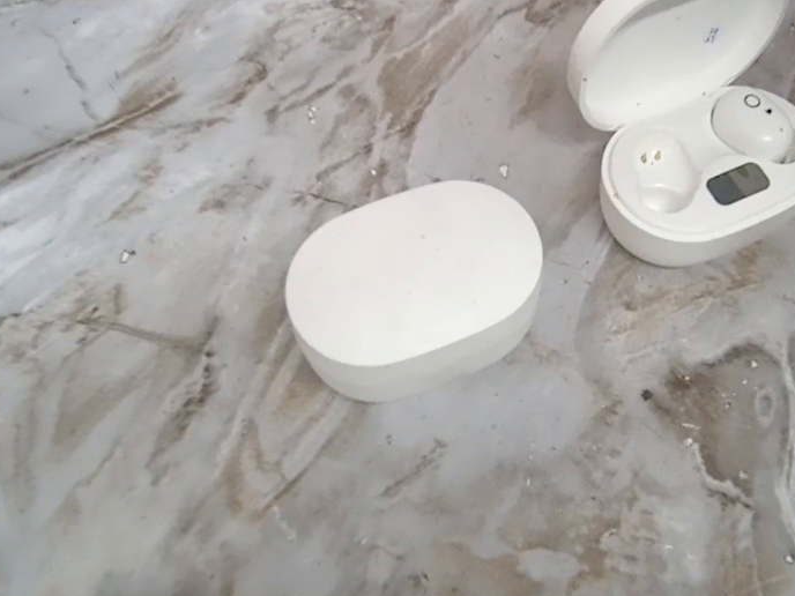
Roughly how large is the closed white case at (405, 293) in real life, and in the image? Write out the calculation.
True size ≈ 5.8 cm
Edge pixels: (294, 332), (542, 247)
Size in pixels = √((542 − 294)² + (332 − 247)²) = 262 px
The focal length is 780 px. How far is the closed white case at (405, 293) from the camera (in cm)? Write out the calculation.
Distance from the camera = focal length × true size ÷ size in pixels = 780 × 5.8 ÷ 262 = 17.3 cm
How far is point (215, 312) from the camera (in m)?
0.198
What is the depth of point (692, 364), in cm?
19.3
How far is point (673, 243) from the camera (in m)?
0.190
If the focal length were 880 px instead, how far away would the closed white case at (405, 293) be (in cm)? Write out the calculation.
Distance from the camera = focal length × true size ÷ size in pixels = 880 × 5.8 ÷ 262 = 19.5 cm
